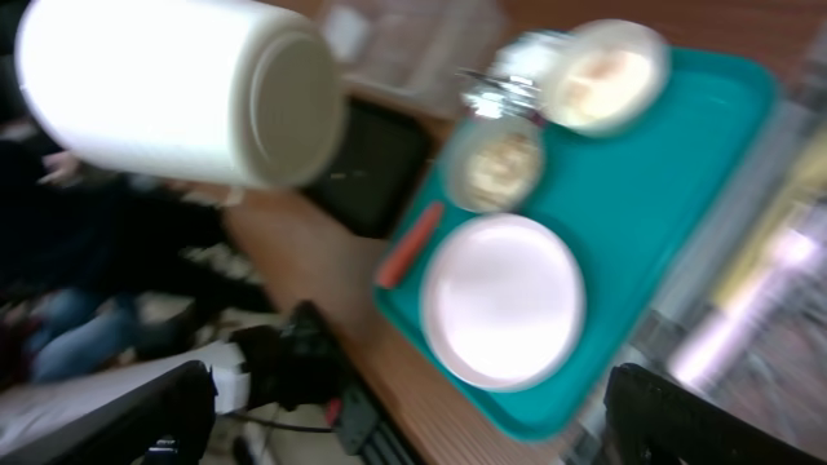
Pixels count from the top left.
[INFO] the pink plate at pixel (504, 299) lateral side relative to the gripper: Right
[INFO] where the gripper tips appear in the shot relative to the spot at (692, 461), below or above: Above
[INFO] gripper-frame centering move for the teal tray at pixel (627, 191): Right: 212mm / down: 65mm
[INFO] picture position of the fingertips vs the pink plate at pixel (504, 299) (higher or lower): Lower
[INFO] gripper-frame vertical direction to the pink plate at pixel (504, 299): Down
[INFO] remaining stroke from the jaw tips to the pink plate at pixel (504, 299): 316mm
